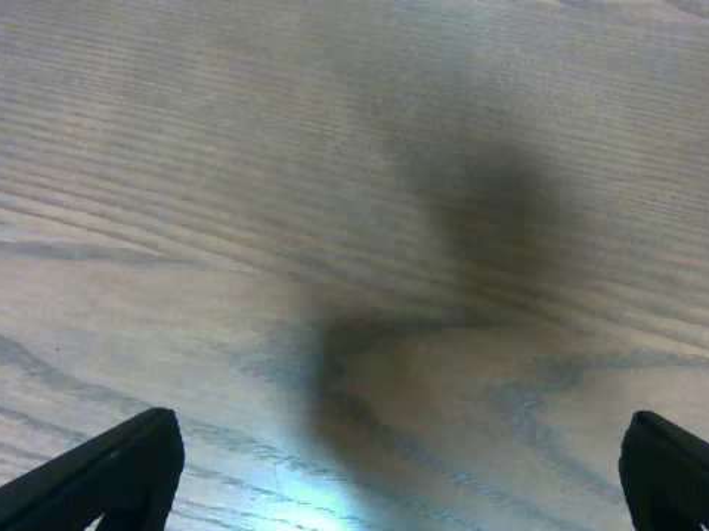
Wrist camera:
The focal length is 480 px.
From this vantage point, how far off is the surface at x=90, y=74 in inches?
10.3 in.
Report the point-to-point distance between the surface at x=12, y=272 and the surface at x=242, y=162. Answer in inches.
4.6 in.
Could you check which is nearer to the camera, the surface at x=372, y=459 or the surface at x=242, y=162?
The surface at x=372, y=459.
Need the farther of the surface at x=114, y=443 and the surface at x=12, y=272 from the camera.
The surface at x=12, y=272.
